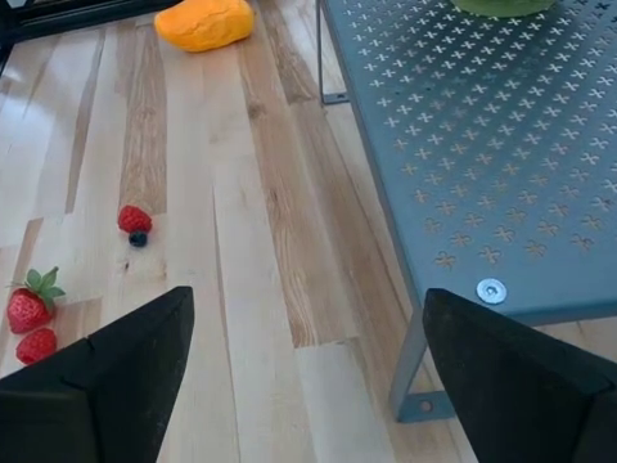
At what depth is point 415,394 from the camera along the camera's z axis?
0.258 meters

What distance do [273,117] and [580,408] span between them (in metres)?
0.401

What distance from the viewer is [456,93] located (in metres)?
0.217

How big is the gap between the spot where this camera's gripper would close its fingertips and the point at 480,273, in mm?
75

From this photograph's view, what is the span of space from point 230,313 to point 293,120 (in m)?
0.217

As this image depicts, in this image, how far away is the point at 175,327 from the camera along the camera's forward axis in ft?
0.294

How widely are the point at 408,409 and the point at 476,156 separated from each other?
0.153 m

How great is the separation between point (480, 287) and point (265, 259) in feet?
0.651

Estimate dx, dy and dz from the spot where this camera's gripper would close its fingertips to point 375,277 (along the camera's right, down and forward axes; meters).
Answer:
(0.047, 0.014, 0.202)

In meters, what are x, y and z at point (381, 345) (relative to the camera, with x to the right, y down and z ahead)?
(0.047, 0.075, 0.280)

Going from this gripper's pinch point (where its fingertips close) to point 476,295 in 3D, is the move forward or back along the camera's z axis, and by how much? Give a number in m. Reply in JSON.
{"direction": "forward", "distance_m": 0.040}

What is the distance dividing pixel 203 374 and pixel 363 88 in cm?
20.2

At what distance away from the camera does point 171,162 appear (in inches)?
15.78

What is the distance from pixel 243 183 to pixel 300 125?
90mm

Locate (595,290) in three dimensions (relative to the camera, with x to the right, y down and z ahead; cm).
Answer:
(9.6, 2.0, 14.8)

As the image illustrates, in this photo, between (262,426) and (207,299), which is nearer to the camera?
(262,426)

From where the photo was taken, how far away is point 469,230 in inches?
6.53

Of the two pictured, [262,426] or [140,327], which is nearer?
[140,327]

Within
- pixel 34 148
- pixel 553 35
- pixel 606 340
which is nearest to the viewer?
pixel 553 35

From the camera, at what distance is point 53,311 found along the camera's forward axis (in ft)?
0.994

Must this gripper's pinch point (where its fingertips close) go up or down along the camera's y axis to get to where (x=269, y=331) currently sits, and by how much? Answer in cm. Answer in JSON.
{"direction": "down", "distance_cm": 5.0}

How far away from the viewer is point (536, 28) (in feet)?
0.809

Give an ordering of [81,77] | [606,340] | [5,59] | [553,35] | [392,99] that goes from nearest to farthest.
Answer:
[392,99]
[553,35]
[606,340]
[81,77]
[5,59]

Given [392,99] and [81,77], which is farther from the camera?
[81,77]

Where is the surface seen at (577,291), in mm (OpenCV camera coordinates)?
(90, 20, 148)

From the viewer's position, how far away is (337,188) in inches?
14.40

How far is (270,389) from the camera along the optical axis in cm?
26.6
